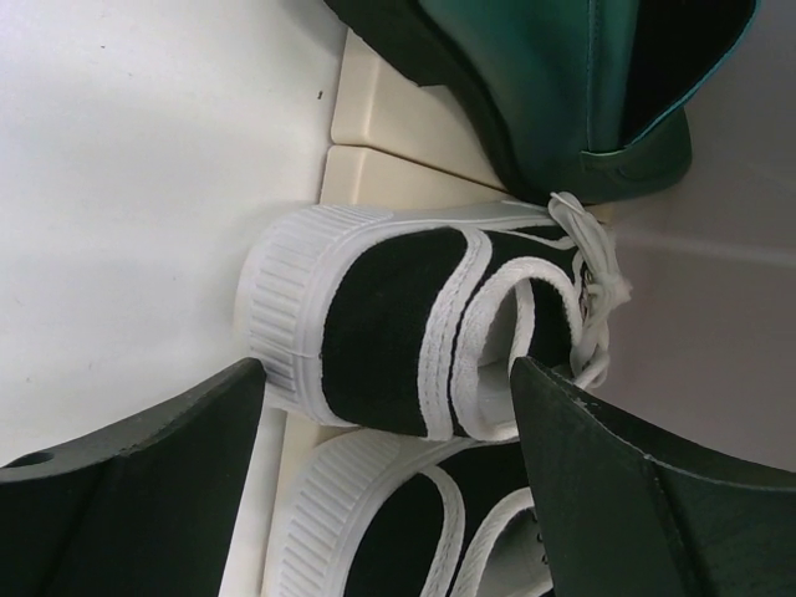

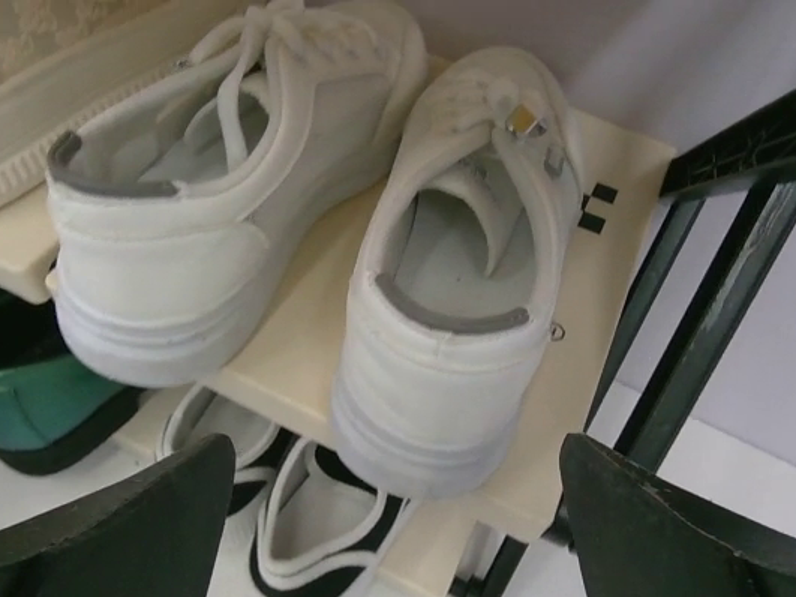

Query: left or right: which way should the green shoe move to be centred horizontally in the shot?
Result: right
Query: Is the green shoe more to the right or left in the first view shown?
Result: right
